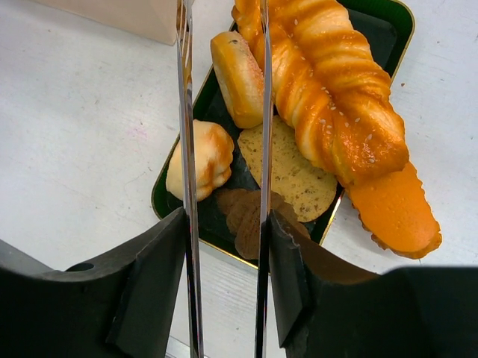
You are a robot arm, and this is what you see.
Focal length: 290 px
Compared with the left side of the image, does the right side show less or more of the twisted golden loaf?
More.
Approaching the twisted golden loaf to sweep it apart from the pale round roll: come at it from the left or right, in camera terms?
Left.
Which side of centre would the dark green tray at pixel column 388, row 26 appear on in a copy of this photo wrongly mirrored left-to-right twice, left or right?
Right.
